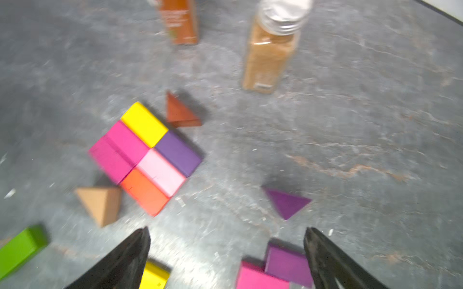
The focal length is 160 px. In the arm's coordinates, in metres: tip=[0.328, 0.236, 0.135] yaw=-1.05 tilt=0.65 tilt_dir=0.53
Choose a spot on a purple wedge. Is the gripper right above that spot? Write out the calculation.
Purple wedge: at (287, 202)
Going straight down, the gripper lands at: (228, 202)
Offset right in the picture ~ 0.071 m
Offset up in the picture ~ 0.004 m
Picture right, in the arm's axes = (cos(yaw), sin(yaw)) = (cos(-1.05), sin(-1.05)) = (0.498, -0.867)
Picture up, in the arm's axes = (-sin(yaw), cos(yaw)) = (0.867, 0.498)
Move = offset right * picture right + offset up * picture up = 0.071 * (0.498, -0.867) + 0.004 * (0.867, 0.498) = (0.039, -0.060) m
Target = tip + move = (0.328, 0.236) + (0.039, -0.060) = (0.367, 0.176) m
Distance to move = sqrt(0.039**2 + (-0.060)**2) = 0.072 m
Lined up (within 0.02 m)? 0.072 >= 0.02, so no
